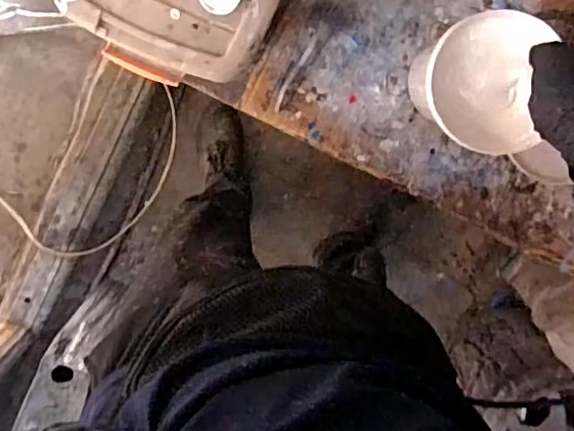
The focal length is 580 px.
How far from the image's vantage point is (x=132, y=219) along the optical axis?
4.479 ft

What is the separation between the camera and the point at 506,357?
1.212 metres

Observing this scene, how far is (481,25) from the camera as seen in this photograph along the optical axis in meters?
0.540

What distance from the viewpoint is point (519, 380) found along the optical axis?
114.2 cm

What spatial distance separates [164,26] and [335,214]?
34.51 inches

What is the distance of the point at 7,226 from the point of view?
1385 mm

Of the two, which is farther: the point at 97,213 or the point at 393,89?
the point at 97,213

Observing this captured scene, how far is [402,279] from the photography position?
4.450 ft

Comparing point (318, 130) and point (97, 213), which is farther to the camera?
point (97, 213)

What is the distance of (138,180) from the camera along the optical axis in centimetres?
135.7

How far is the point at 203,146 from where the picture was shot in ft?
4.308

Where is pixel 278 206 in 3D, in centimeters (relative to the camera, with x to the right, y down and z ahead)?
(-1.9, -3.2, 134.9)

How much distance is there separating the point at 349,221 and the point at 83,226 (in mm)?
587

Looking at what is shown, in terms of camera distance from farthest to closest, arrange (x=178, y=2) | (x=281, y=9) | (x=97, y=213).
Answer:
(x=97, y=213) > (x=281, y=9) > (x=178, y=2)

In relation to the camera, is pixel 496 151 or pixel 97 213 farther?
pixel 97 213

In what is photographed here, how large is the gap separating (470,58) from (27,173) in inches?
45.26

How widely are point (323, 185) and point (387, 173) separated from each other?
0.641 metres

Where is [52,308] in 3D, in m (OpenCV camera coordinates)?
(-0.510, 0.188, 1.314)

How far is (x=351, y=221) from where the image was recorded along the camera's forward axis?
1.345m

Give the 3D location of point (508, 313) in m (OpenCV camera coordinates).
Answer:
(0.474, 0.196, 1.314)

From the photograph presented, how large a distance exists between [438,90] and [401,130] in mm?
149

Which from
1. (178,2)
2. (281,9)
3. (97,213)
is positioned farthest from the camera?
(97,213)

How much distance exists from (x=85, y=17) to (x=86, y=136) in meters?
0.823
